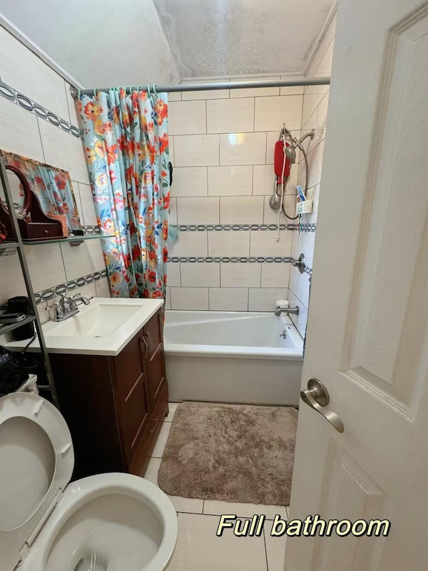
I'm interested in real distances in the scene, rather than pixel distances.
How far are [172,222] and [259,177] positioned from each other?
36.2 inches

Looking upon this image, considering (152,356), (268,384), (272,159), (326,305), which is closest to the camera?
(326,305)

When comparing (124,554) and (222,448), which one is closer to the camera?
(124,554)

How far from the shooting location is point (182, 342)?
238 centimetres

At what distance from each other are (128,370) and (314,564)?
923 millimetres

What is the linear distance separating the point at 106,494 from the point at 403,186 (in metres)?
1.32

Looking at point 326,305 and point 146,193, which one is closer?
point 326,305

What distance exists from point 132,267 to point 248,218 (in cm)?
119

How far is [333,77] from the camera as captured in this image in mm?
520

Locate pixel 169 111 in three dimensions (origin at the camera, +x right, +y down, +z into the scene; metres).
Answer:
(-0.40, -1.56, 2.13)

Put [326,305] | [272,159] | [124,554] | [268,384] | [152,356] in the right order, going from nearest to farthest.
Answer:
1. [326,305]
2. [124,554]
3. [152,356]
4. [268,384]
5. [272,159]

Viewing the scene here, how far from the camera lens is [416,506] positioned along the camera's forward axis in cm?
39

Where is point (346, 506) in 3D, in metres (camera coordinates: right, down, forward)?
(0.31, 0.51, 0.55)

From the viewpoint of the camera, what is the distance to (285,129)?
6.38 ft

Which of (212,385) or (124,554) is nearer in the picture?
(124,554)

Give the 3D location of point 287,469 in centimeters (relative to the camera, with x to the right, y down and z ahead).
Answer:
(43, 107, 138)

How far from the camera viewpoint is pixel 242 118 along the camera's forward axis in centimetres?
206

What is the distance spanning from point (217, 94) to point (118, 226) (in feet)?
4.82

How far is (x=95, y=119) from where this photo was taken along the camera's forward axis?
146 centimetres

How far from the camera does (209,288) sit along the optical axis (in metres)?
2.46

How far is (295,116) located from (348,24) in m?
1.87

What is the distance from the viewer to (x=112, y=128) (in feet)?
4.87

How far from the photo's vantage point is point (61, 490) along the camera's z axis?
33.5 inches
